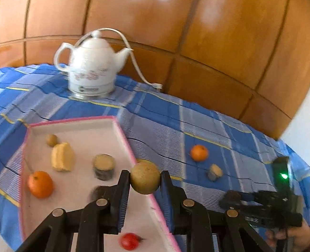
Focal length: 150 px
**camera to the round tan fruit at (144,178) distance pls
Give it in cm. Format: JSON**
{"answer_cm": 10.0}

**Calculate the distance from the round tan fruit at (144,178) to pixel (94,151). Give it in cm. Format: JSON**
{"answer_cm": 18.2}

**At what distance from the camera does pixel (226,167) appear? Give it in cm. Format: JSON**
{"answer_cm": 33.6}

